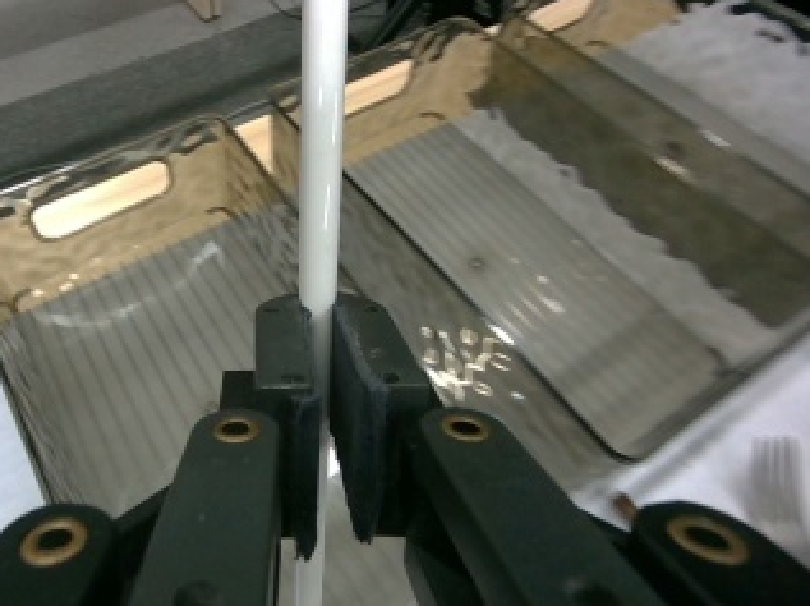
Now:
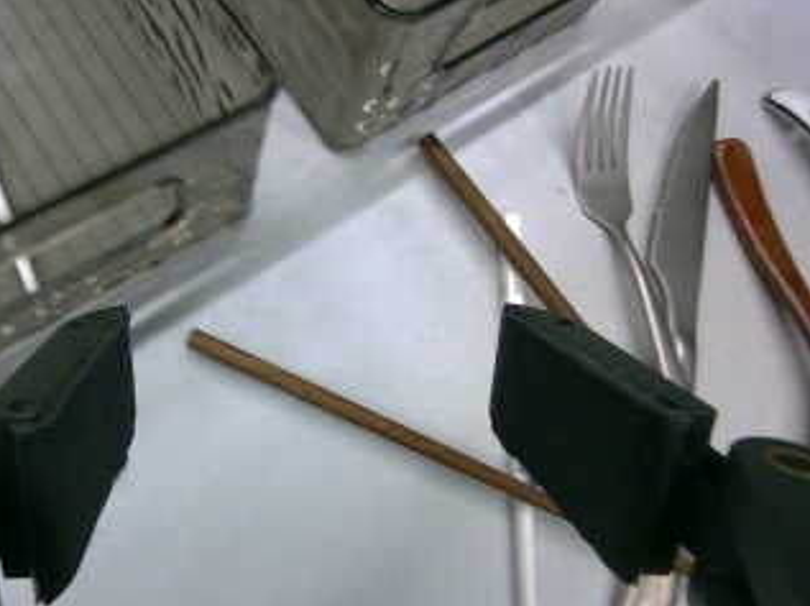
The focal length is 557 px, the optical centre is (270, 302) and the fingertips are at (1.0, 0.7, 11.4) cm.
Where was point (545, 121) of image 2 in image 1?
[714, 471]
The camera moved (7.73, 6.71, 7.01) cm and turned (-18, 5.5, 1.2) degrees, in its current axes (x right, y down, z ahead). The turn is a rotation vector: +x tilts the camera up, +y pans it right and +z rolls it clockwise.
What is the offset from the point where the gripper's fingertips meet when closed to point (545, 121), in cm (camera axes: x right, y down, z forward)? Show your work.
In image 1: (714, 471)
Lens distortion: small
Corrected for the turn = (714, 471) rotated by (18, -5.5, -1.2) degrees = (619, 278)
Shift in y = 278 − 121 = 157 px
Pixels from centre = 278 − 302 = -24 px
Depth = (focal length × move down − pixels from centre × move ahead) ÷ shift = (557 × 6.71 − (-24) × 7.01) ÷ 157 = (3737.47 − (-168.24)) ÷ 157 = 3905.71 ÷ 157 = 24.9 cm
Right of the camera ≈ 12.4 cm
Down from the camera ≈ -8.2 cm
Offset = (right, down, depth) − fingertips = (12.4, -8.2, 24.9) − (1.0, 0.7, 11.4) = (11.4, -8.9, 13.5) cm
Between the fingers? no
